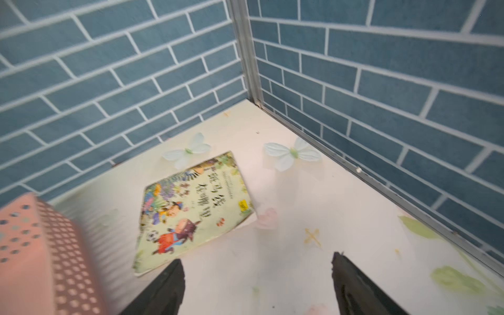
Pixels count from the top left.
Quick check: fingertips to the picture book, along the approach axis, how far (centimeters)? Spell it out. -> Nineteen centimetres
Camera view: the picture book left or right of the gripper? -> Left
